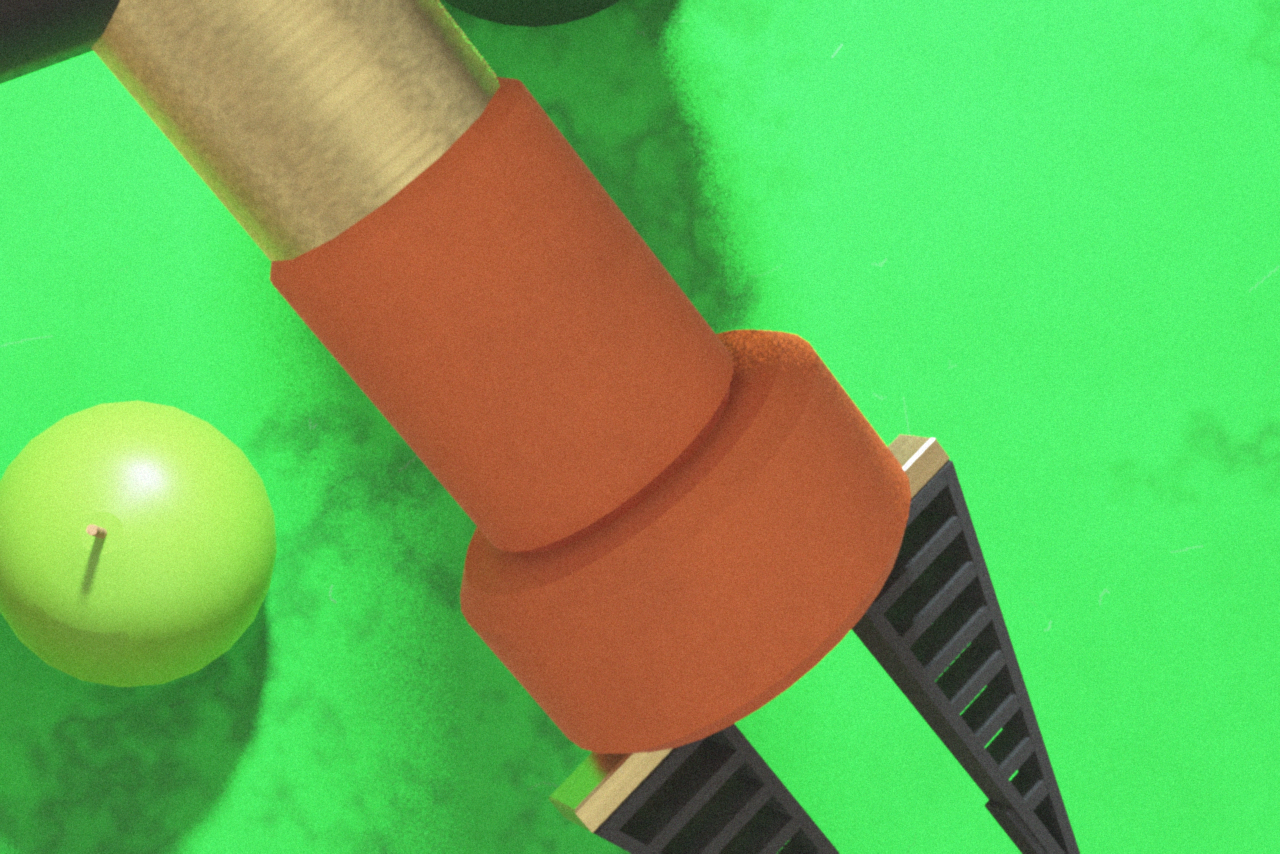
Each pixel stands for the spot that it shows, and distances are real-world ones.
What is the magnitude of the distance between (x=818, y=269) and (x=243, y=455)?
15.7 centimetres

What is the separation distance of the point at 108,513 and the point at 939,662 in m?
0.204

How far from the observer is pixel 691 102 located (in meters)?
0.607

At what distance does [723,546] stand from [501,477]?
0.039 meters

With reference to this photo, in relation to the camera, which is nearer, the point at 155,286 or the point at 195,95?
the point at 195,95

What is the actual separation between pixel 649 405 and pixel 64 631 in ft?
0.692

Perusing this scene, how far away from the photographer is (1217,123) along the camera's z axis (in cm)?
60.7

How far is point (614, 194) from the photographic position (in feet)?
1.982

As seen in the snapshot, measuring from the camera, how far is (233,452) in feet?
1.818

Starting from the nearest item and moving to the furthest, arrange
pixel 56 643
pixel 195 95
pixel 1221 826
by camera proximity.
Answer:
pixel 195 95 → pixel 56 643 → pixel 1221 826

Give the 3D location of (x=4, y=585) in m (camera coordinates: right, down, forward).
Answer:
(-0.149, 0.037, 0.537)

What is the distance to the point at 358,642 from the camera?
0.589 metres

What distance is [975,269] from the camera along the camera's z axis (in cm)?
60.2

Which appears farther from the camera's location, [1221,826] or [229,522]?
[1221,826]

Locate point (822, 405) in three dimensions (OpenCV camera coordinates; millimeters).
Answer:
(31, -4, 390)

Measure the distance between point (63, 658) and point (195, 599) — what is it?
0.036m

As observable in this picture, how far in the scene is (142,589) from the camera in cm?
52.9

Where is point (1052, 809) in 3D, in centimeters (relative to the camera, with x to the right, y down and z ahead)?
(8.1, 7.5, 45.0)

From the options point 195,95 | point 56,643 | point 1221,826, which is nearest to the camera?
point 195,95

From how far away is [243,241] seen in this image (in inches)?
23.70

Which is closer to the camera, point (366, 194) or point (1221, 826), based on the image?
point (366, 194)

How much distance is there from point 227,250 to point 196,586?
0.108 metres

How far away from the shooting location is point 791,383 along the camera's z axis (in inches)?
15.38
